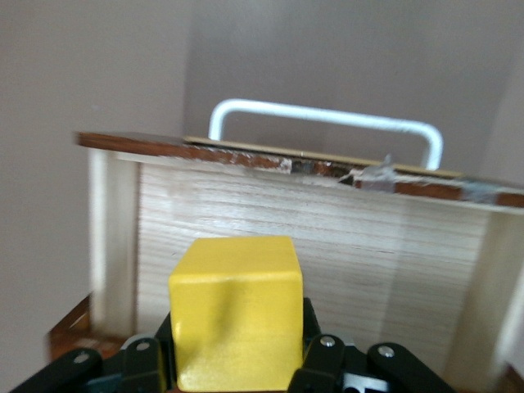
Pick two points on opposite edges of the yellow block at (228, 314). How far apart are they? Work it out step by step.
Physical size ≈ 5.1 cm
Edge pixels: (170, 316), (303, 312)
Apparent size = √((303 − 170)² + (316 − 312)²) = 133 px
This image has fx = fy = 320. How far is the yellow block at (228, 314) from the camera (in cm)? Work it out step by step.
Distance = focal length × physical size / apparent size = 320 × 5.1 / 133 = 12.3 cm
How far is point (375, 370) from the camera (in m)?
0.102
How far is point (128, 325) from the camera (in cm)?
29.2
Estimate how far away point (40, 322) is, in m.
0.468
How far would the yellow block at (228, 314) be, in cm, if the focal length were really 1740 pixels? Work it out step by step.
Distance = focal length × physical size / apparent size = 1740 × 5.1 / 133 = 66.7 cm
